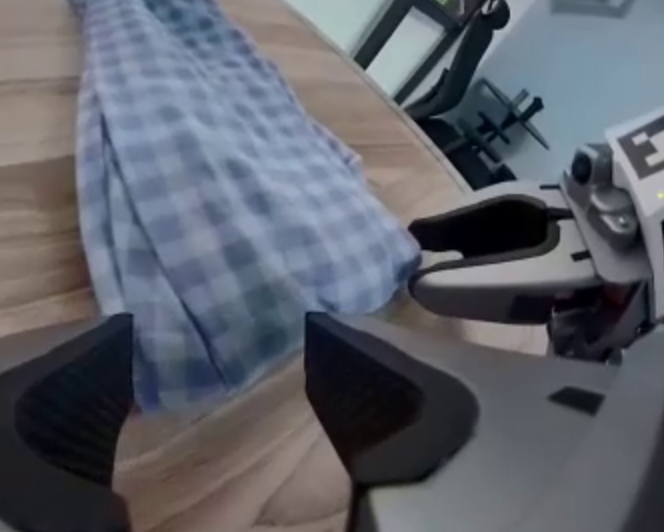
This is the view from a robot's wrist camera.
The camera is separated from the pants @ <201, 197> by 0.122 m.
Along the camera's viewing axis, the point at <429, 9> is 1.404 m out.
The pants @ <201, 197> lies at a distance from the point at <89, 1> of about 0.240 m.
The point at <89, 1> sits 0.133 m from the camera.
